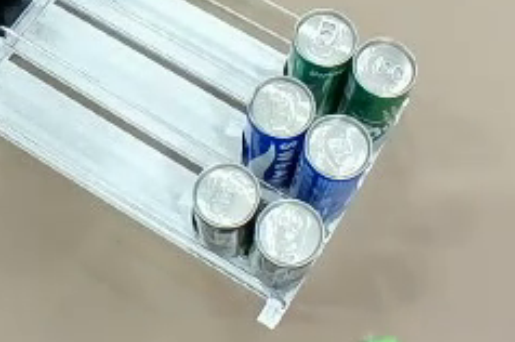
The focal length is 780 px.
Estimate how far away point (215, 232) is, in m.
0.593
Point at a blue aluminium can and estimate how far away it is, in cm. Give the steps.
Pixel: (284, 104)
Edge pixels: (248, 120), (303, 140)
Size in pixels = sqrt((303 - 248)^2 + (140 - 120)^2) = 59 px
Real size ≈ 4.4 cm
Depth = focal length * real size / size in pixels = 780 * 4.4 / 59 = 58.2 cm
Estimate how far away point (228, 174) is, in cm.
58.4
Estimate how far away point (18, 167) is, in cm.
73.5
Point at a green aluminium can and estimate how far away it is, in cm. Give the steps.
Pixel: (323, 44)
Edge pixels: (291, 55), (350, 70)
Size in pixels = sqrt((350 - 291)^2 + (70 - 55)^2) = 61 px
Real size ≈ 4.8 cm
Depth = focal length * real size / size in pixels = 780 * 4.8 / 61 = 61.4 cm
